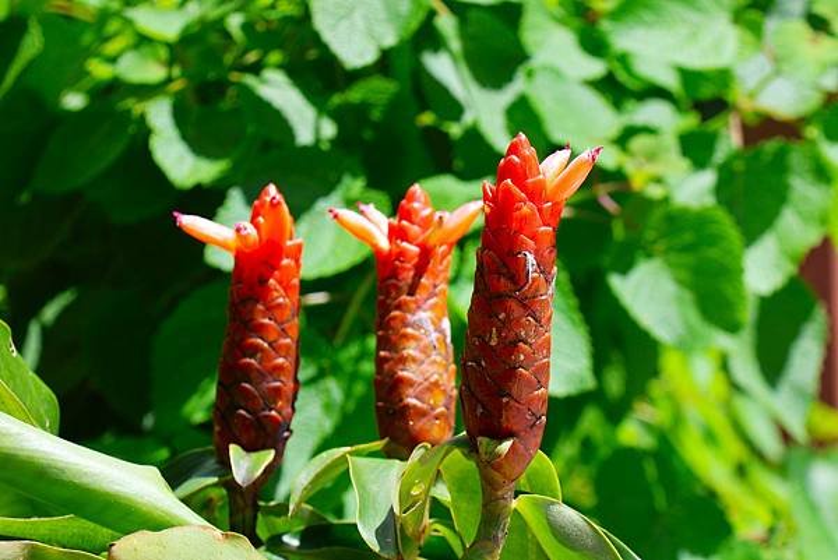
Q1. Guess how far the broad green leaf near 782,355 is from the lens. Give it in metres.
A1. approx. 0.941m

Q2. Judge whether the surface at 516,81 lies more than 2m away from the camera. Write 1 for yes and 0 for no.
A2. 0

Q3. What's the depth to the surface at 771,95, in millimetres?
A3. approx. 970mm

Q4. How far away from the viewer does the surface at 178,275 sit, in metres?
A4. approx. 0.907m

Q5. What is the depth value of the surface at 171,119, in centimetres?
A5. approx. 81.7cm

